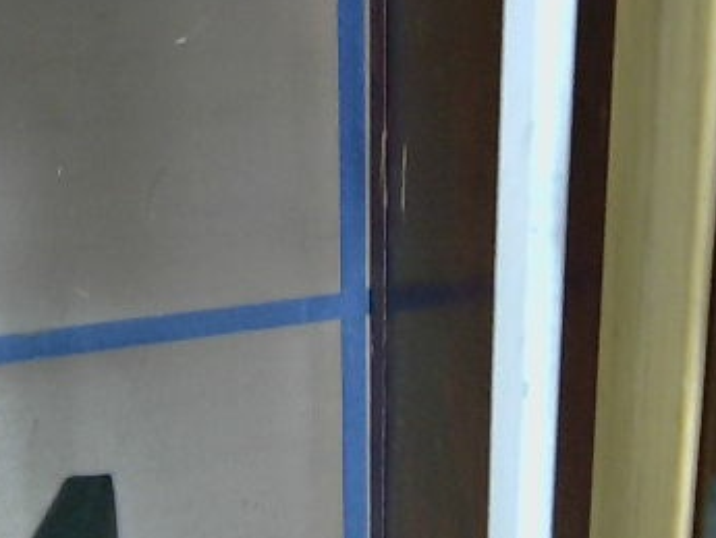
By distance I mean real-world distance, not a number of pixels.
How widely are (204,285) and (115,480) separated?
3.06 inches

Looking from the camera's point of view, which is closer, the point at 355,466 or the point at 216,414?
the point at 216,414

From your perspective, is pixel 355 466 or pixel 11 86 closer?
pixel 11 86

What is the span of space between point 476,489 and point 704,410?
0.404 feet

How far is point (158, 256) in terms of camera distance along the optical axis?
0.332 meters

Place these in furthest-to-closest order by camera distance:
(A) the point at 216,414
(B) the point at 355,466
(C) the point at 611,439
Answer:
(B) the point at 355,466, (A) the point at 216,414, (C) the point at 611,439

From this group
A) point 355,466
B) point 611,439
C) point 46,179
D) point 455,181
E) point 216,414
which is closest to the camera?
point 611,439

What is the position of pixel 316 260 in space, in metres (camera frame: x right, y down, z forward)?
(-0.015, -0.003, 0.352)

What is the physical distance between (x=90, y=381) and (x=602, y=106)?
21.0 centimetres

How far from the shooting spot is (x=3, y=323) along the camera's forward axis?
32.0 cm

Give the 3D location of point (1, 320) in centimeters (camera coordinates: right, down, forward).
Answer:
(-11.8, 1.7, 32.0)

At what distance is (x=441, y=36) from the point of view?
0.280 m

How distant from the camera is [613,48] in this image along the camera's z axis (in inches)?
7.67

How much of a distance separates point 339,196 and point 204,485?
118 millimetres

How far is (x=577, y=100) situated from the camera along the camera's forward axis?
8.21 inches

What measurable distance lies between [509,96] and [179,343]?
198mm

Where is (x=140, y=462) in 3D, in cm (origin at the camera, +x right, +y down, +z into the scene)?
(-7.8, 6.9, 35.3)

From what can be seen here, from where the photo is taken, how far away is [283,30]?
32.2cm

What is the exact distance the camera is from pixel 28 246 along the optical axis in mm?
315

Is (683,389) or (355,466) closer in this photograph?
(683,389)

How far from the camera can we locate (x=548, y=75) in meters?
0.171

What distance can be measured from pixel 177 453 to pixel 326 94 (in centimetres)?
14.0

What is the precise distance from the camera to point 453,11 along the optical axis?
0.272m
